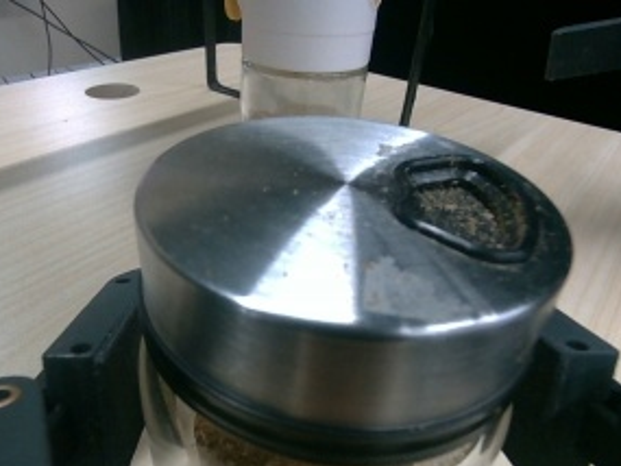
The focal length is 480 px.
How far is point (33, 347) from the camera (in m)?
0.196
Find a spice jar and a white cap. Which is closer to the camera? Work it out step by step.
Spice jar: at (330, 408), depth ≈ 5.8 cm
White cap: at (303, 35), depth ≈ 20.2 cm
Comparison: 5.8 < 20.2
Closer to the camera: spice jar
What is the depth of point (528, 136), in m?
0.421
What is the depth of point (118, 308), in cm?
8.6
